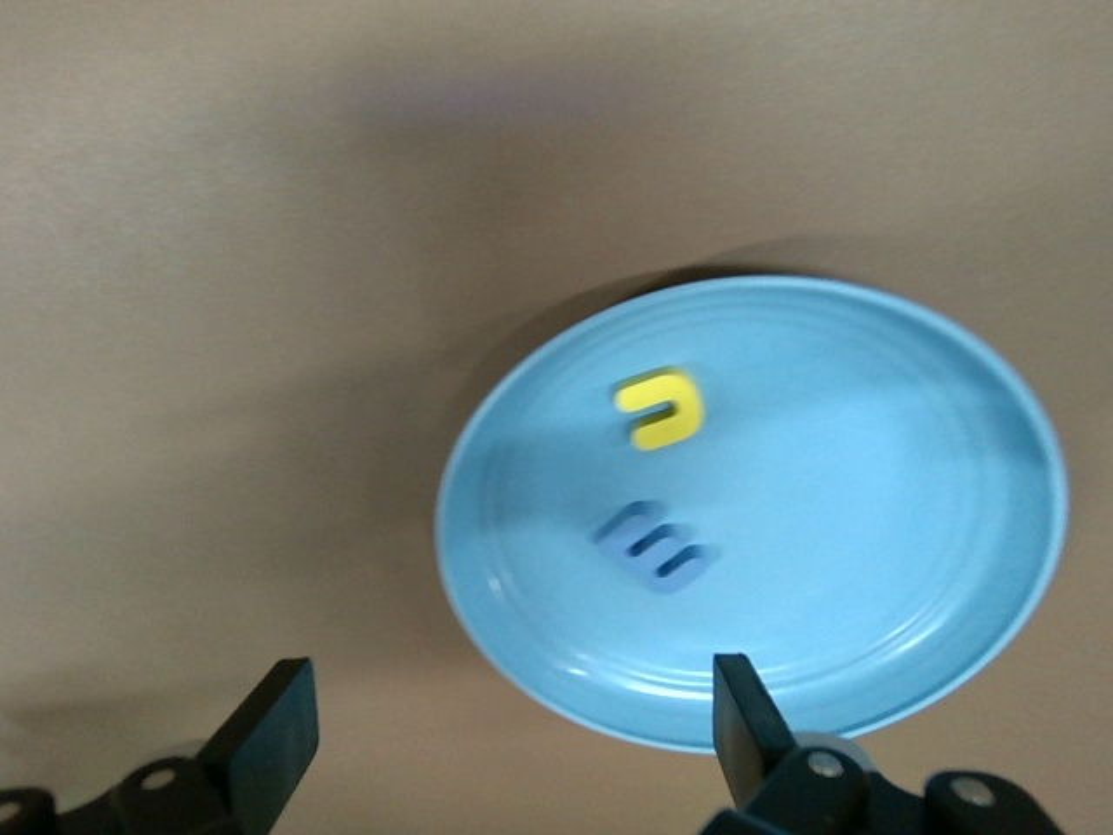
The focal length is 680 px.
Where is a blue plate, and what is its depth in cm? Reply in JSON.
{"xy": [840, 508], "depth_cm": 23.0}
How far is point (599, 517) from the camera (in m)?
0.241
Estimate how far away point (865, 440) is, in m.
0.216
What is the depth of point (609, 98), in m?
0.177
